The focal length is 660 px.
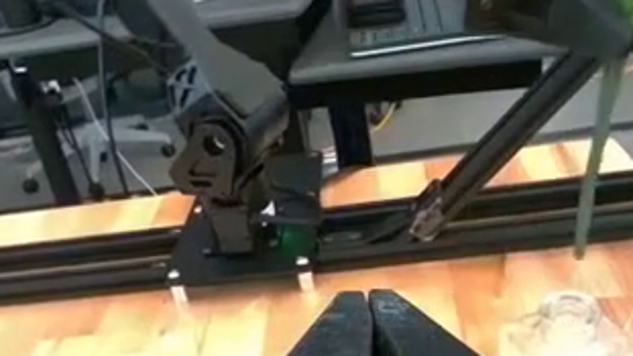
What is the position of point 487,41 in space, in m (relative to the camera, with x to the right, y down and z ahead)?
(0.194, -0.155, 0.771)

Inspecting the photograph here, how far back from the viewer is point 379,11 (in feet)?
0.994

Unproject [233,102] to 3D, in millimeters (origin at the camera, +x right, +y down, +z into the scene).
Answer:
(-60, -53, 472)

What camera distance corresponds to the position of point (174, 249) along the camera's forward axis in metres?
0.587

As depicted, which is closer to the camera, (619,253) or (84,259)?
(619,253)

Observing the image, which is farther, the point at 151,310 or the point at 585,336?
the point at 151,310

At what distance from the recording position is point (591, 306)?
1.090 ft

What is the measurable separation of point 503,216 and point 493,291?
0.272 ft

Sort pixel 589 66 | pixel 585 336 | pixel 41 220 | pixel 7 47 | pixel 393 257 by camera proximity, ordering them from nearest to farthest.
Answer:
pixel 585 336 → pixel 589 66 → pixel 393 257 → pixel 41 220 → pixel 7 47

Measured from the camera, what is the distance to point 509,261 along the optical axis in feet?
1.702

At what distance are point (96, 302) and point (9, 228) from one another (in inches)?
7.71

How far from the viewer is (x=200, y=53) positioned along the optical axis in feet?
1.559

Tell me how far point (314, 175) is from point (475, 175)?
0.163 m

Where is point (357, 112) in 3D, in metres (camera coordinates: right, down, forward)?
(0.047, -0.077, 0.802)

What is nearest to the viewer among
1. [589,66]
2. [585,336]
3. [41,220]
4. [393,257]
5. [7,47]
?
[585,336]

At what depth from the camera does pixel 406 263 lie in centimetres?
53.6

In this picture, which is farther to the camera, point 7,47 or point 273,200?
point 7,47

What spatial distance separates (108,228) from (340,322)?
603mm

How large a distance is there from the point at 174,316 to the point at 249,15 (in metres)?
0.414

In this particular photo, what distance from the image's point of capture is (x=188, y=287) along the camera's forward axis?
1.819 ft

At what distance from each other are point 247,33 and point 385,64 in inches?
6.80

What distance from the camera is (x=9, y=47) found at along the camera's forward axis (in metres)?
0.896

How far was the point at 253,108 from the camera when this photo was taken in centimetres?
48.3
